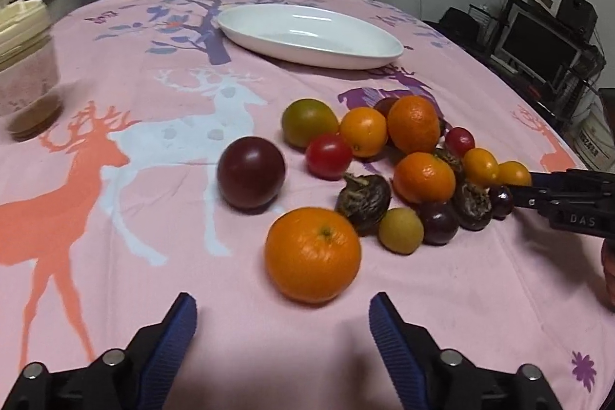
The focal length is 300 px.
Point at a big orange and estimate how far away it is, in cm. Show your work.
Location: (312, 254)
Edge pixels: (312, 206), (312, 304)
Size in pixels = 304 - 206 = 98 px
Real size: about 4.4 cm
Distance from the camera = focal length * real size / size in pixels = 300 * 4.4 / 98 = 13.5 cm
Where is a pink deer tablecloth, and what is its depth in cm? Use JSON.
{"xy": [43, 194], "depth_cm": 15.9}
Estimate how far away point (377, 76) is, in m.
0.329
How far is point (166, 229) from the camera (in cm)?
15.8
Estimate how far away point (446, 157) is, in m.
0.203
